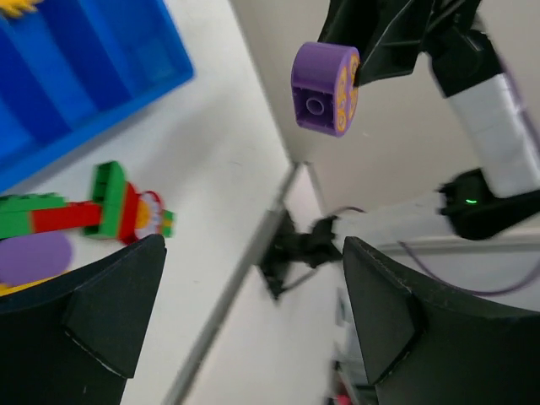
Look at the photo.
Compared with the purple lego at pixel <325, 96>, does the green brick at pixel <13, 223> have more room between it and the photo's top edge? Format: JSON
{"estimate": "yes"}
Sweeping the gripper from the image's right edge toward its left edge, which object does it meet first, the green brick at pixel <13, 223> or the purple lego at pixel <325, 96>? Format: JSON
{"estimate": "the purple lego"}
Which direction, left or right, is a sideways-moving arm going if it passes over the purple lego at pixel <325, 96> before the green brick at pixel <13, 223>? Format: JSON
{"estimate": "left"}
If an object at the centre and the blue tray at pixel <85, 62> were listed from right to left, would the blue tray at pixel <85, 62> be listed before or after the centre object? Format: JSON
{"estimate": "after"}
